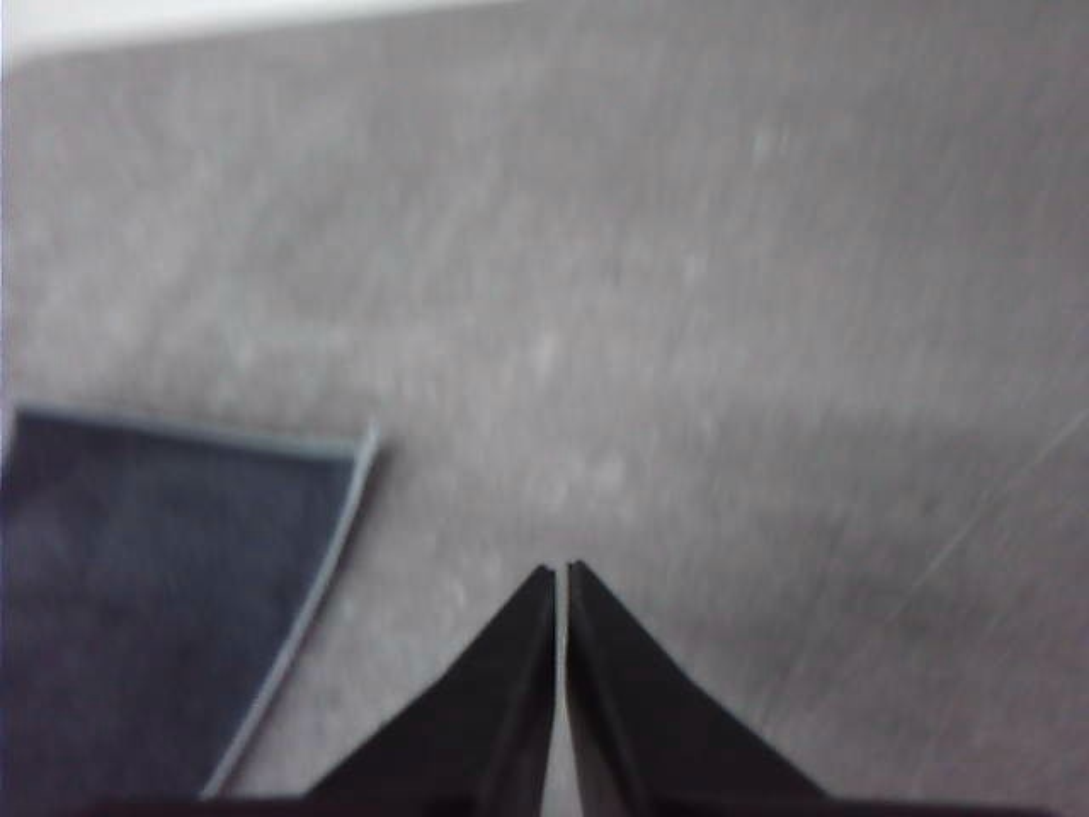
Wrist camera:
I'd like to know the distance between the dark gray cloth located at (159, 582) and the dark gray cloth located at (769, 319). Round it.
32 centimeters
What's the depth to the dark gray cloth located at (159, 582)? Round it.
38 centimeters
